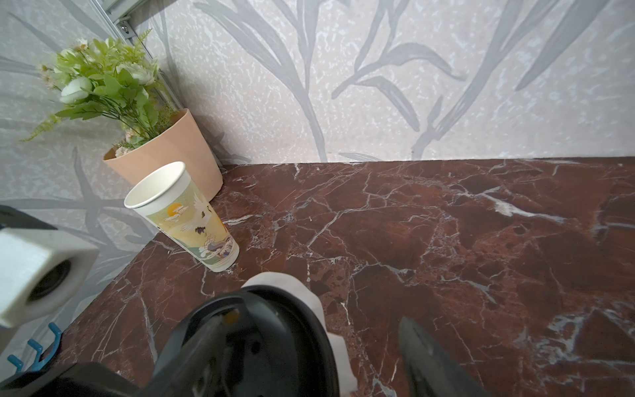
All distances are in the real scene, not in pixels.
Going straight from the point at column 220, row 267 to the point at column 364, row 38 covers 423 mm.
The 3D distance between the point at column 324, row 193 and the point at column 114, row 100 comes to 418 mm.
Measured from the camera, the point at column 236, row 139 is 627 mm away.
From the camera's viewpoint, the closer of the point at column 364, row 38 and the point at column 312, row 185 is the point at column 364, row 38.
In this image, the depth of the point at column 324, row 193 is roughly 442 mm.
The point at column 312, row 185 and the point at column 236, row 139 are 291 mm apart.
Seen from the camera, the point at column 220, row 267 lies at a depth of 385 mm.
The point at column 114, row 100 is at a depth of 407 mm.
